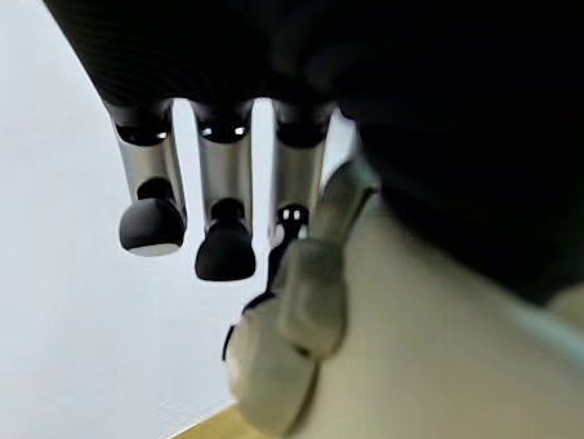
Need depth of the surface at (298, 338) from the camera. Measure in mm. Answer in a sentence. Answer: Seen from the camera, the surface at (298, 338) lies at a depth of 74 mm.
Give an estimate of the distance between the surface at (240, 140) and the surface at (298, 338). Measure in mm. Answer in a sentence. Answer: The Euclidean distance from the surface at (240, 140) to the surface at (298, 338) measures 82 mm.
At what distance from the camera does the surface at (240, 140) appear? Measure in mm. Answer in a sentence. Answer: The surface at (240, 140) has a depth from the camera of 138 mm.
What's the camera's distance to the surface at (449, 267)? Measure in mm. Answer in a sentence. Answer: The surface at (449, 267) is at a depth of 66 mm.
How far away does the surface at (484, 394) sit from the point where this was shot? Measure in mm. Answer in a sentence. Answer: Relative to the camera, the surface at (484, 394) sits at a depth of 63 mm.
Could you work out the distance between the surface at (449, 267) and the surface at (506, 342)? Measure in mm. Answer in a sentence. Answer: Taking depth into account, the surface at (449, 267) and the surface at (506, 342) are 15 mm apart.
